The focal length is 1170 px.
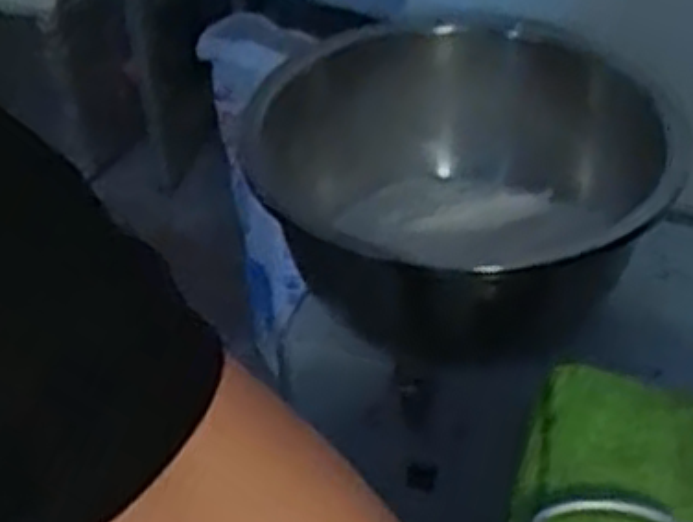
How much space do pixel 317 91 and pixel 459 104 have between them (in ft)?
0.537

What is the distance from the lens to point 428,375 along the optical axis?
3.795 ft

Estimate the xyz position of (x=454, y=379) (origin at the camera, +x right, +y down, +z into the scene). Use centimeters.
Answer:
(10.6, 11.6, 113.9)

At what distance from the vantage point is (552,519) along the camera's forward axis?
0.608 m

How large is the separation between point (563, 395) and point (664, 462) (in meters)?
0.072

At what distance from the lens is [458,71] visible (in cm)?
126.9

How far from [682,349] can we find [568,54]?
32.4 cm

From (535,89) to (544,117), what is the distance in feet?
0.101

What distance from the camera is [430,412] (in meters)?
1.172

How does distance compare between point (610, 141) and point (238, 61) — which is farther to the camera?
point (238, 61)

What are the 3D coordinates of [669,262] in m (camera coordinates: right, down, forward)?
(0.340, 0.002, 1.208)

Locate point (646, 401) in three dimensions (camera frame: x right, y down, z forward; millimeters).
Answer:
(180, 84, 689)

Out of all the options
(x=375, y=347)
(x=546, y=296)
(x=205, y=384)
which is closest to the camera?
(x=205, y=384)

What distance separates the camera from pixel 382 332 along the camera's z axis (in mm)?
1079

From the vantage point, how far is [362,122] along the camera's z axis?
4.332 feet

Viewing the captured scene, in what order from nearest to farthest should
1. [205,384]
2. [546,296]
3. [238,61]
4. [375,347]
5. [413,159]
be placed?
[205,384], [546,296], [375,347], [413,159], [238,61]

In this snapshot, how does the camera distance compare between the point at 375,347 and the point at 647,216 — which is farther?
the point at 375,347

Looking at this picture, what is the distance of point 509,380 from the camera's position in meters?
1.103

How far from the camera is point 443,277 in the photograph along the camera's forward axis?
974 mm

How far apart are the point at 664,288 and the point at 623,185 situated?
11.4cm

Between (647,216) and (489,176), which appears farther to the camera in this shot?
(489,176)

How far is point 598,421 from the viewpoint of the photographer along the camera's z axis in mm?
681

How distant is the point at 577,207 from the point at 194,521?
91.3 centimetres
